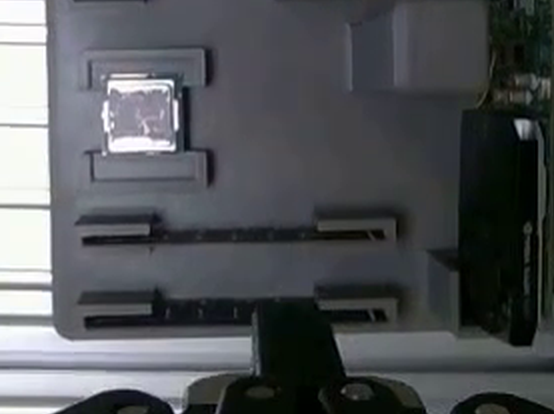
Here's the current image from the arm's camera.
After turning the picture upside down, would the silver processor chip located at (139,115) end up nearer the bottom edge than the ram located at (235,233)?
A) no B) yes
B) yes
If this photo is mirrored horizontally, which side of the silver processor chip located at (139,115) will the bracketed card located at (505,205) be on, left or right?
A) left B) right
A) left
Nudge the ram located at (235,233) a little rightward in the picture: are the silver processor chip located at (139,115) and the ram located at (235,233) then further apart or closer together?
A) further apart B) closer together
A) further apart
